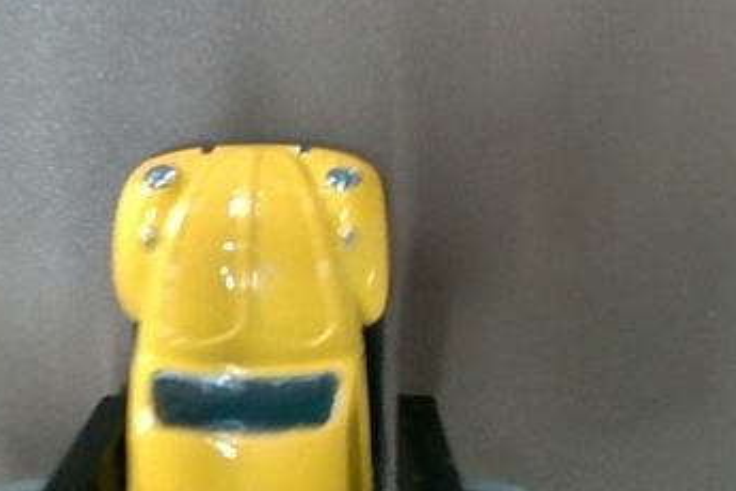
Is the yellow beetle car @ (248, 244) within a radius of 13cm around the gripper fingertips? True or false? true
